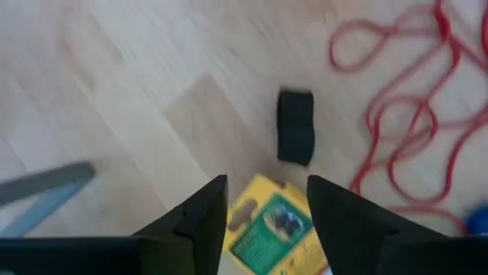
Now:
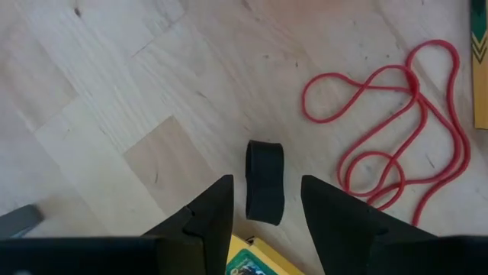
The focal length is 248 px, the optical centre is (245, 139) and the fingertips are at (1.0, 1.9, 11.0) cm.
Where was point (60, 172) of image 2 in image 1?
[110, 131]
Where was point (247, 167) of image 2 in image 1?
[278, 116]
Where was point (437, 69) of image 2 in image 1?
[471, 8]
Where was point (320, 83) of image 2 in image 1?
[347, 34]
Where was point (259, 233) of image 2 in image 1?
[290, 176]
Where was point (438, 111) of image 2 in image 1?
[472, 52]
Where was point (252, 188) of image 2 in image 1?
[283, 132]
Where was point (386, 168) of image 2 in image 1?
[417, 113]
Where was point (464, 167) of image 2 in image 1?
out of view
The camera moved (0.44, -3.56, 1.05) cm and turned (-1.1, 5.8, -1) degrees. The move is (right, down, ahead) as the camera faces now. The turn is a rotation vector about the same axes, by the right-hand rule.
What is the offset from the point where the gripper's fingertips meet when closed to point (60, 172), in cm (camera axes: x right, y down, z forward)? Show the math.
Same point in image 1: (110, 131)
Lens distortion: small
Without the rotation = (110, 131) rotated by (1.1, -5.8, 1) degrees = (76, 123)
Shift in y = 123 - 172 = -49 px
Pixels from centre = 123 - 139 = -16 px
Depth = (focal length · move down - pixels from centre · move ahead) / shift = (248 · (-3.56) - (-16) · 1.05) / (-49) = (-882.88 - (-16.8)) / (-49) = -866.08 / (-49) = 17.7 cm
Right of the camera ≈ -13.4 cm
Down from the camera ≈ 2.3 cm
From the fingertips = (right, down, depth) - fingertips = (-13.4, 2.3, 17.7) - (1.0, 1.9, 11.0) = (-14.4, 0.4, 6.7) cm
Would closing now pinch that exact spot? no
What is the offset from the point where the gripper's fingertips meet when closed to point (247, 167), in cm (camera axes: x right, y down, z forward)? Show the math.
Same point in image 1: (278, 116)
Lens distortion: small
Without the rotation = (278, 116) rotated by (1.1, -5.8, 1) degrees = (253, 112)
Shift in y = 112 - 167 = -55 px
Pixels from centre = 112 - 139 = -27 px
Depth = (focal length · move down - pixels from centre · move ahead) / shift = (248 · (-3.56) - (-27) · 1.05) / (-55) = (-882.88 - (-28.35)) / (-55) = -854.53 / (-55) = 15.5 cm
Right of the camera = (x - centre x) · depth / focal length = (247 - 245) · 15.5 / 248 = 0.1 cm
Down from the camera = (y - centre y) · depth / focal length = (167 - 139) · 15.5 / 248 = 1.8 cm
From the fingertips = (right, down, depth) - fingertips = (0.1, 1.8, 15.5) - (1.0, 1.9, 11.0) = (-0.9, -0.1, 4.5) cm
Would closing now pinch that exact spot? no
